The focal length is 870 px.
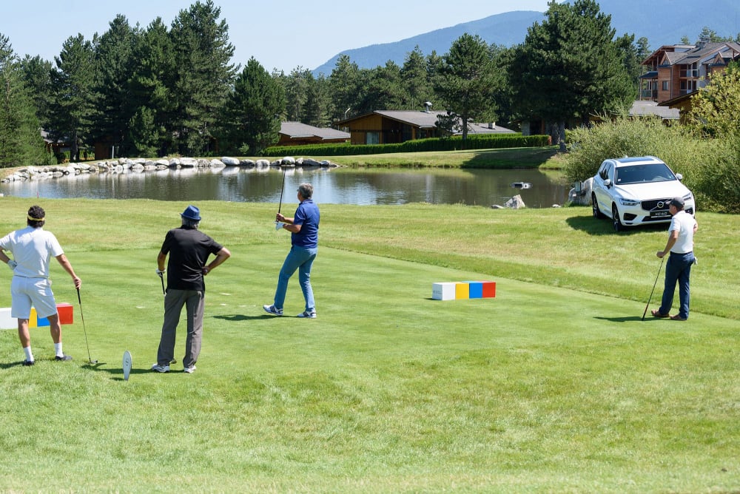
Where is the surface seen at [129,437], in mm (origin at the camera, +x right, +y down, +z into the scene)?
(-2657, 2102, 9578)

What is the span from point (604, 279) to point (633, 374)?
11.3 metres

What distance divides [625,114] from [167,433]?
132 feet

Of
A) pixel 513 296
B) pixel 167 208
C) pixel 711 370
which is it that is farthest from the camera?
pixel 167 208

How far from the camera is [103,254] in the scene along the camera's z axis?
24.2m

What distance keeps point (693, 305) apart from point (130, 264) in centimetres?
1314

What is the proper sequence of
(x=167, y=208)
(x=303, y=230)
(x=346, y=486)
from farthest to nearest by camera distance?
1. (x=167, y=208)
2. (x=303, y=230)
3. (x=346, y=486)

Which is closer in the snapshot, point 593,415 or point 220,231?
point 593,415

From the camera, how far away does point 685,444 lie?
9344 mm

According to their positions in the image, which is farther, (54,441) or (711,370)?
(711,370)

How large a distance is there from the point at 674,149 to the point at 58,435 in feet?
112

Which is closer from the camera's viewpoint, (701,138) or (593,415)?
(593,415)

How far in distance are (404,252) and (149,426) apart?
1782 centimetres

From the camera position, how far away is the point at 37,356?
12180 mm

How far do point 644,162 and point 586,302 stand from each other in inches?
580

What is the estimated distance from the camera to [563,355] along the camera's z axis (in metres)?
12.5

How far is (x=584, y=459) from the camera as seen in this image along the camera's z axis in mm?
8945

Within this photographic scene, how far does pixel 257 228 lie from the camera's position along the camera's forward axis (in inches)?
1319

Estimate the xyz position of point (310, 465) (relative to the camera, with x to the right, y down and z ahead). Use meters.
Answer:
(-0.61, 2.23, 8.87)

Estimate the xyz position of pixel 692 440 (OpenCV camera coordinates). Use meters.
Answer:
(3.52, 2.11, 9.48)

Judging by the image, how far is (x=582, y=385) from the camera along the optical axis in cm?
1139

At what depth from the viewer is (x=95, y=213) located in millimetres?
37438

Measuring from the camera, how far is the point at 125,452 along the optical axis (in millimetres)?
9180
